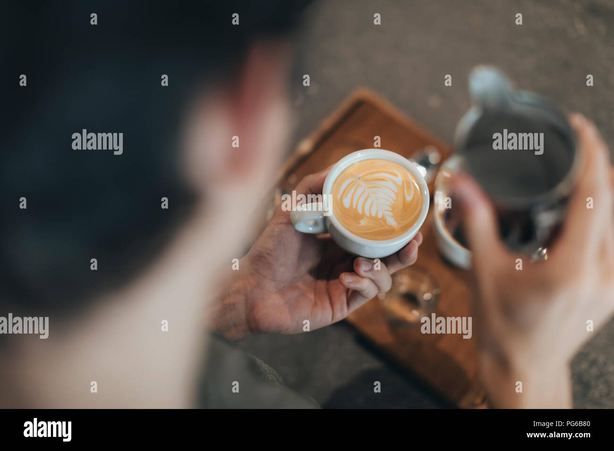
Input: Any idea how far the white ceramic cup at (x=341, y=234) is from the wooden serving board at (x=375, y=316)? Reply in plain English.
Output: ~16.8 centimeters
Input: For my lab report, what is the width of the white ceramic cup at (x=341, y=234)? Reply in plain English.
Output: Looks like 8.1 centimeters.
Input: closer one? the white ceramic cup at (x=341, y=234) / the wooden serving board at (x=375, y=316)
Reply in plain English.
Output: Pretty sure it's the white ceramic cup.
